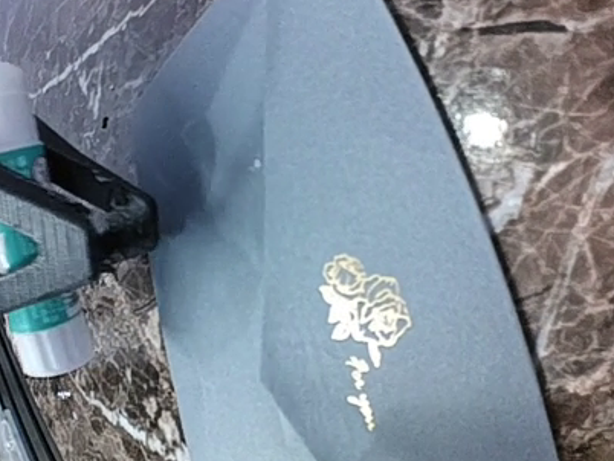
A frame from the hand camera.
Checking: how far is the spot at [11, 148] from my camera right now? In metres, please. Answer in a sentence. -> The spot at [11, 148] is at a depth of 0.130 m.
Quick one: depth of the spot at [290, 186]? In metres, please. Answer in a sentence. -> From the lens, the spot at [290, 186] is about 0.121 m away.
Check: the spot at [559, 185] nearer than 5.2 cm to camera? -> no
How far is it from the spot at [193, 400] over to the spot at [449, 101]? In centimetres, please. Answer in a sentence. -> In the real scene, the spot at [193, 400] and the spot at [449, 101] are separated by 11.0 cm, point to point.
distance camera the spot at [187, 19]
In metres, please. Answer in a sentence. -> From the lens, the spot at [187, 19] is about 0.167 m away.
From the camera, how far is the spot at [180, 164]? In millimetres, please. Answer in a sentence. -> From where the picture was taken, the spot at [180, 164] is about 158 mm away.
